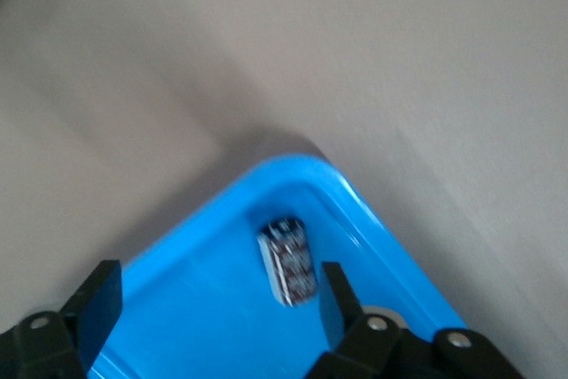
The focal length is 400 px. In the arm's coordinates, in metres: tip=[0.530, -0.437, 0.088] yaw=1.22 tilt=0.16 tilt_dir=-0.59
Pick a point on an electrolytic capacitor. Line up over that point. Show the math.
Electrolytic capacitor: at (280, 238)
Spot straight below the gripper: (230, 223)
Error right in the picture ≈ 0.028 m
Error up in the picture ≈ -0.013 m
Picture right, in the arm's axes = (cos(yaw), sin(yaw)) = (cos(1.22), sin(1.22)) = (0.344, 0.939)
Picture up, in the arm's axes = (-sin(yaw), cos(yaw)) = (-0.939, 0.344)
Move = error right * picture right + error up * picture up = 0.028 * (0.344, 0.939) + (-0.013) * (-0.939, 0.344) = (0.022, 0.022) m
Target = tip + move = (0.530, -0.437) + (0.022, 0.022) = (0.552, -0.415) m
Length of the move = sqrt(0.022^2 + 0.022^2) = 0.031 m
Lined up already (within 0.02 m)? 0.031 >= 0.02, so no
